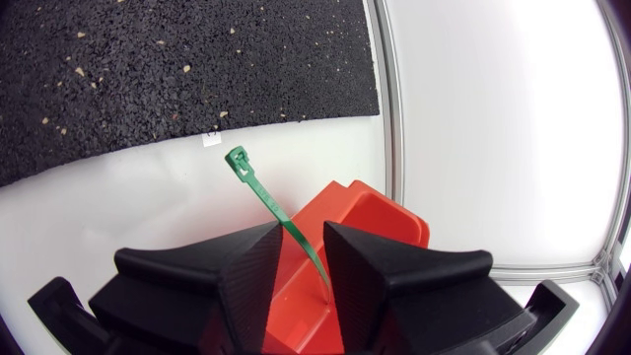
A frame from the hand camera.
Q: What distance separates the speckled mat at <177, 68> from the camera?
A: 103 mm.
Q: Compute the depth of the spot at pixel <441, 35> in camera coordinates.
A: 364 mm.
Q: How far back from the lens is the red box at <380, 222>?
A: 177 mm.
